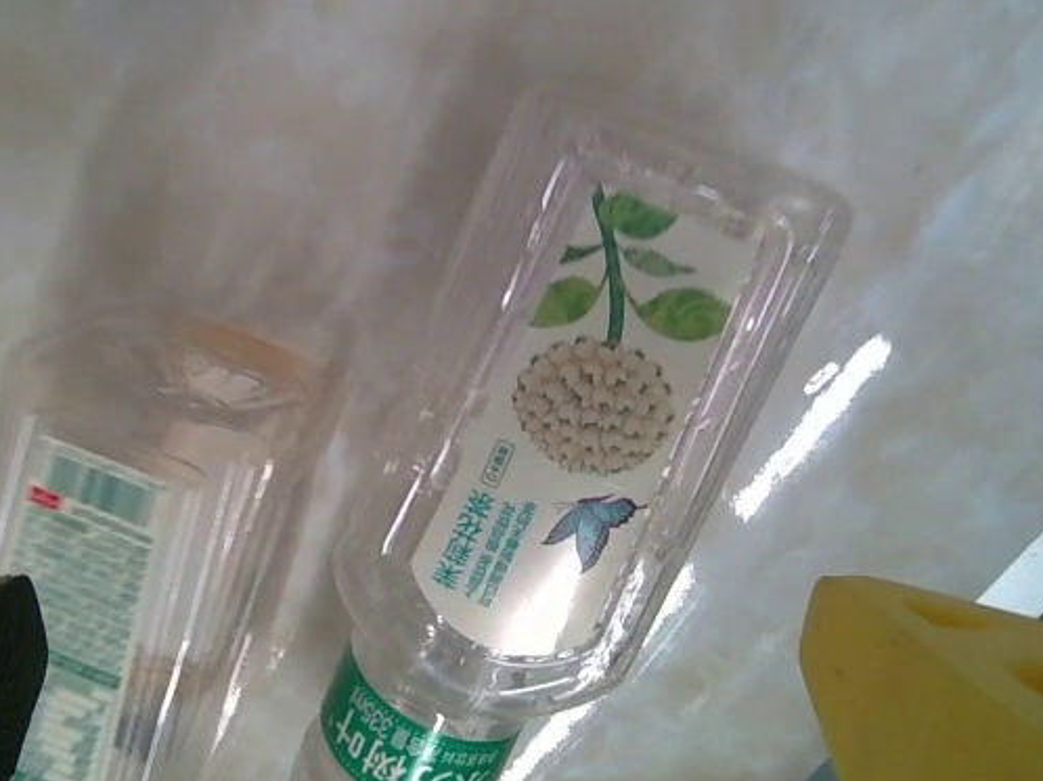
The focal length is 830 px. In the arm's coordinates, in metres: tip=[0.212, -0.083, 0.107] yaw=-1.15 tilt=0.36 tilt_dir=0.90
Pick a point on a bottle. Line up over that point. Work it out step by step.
Bottle: at (633, 281)
Spot straight below the gripper: (466, 485)
Gap right in the image: about 0.026 m
Gap up in the image: about 0.033 m
Image right, in the arm's axes = (cos(yaw), sin(yaw)) = (cos(-1.15), sin(-1.15)) = (0.408, -0.913)
Image up, in the arm's axes = (-sin(yaw), cos(yaw)) = (0.913, 0.408)
Move = gap right * image right + gap up * image up = 0.026 * (0.408, -0.913) + 0.033 * (0.913, 0.408) = (0.041, -0.010) m
New position = tip + move = (0.212, -0.083) + (0.041, -0.010) = (0.253, -0.093) m
Distance to move = sqrt(0.041^2 + (-0.010)^2) = 0.042 m
Lined up before moving (within 0.02 m)? 0.042 >= 0.02, so no
